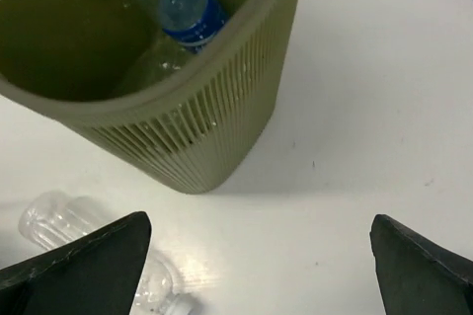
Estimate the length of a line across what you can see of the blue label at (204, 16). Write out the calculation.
True size ≈ 5.8 cm
Endpoints: (179, 42), (218, 3)
Size in pixels = √((218 − 179)² + (42 − 3)²) = 55 px
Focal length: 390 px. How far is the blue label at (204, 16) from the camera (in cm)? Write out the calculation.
Depth = focal length × true size ÷ size in pixels = 390 × 5.8 ÷ 55 = 41.1 cm
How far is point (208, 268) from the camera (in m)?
0.46
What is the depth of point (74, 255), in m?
0.10
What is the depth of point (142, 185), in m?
0.48
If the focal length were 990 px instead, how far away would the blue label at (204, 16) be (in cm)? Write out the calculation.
Depth = focal length × true size ÷ size in pixels = 990 × 5.8 ÷ 55 = 104.4 cm
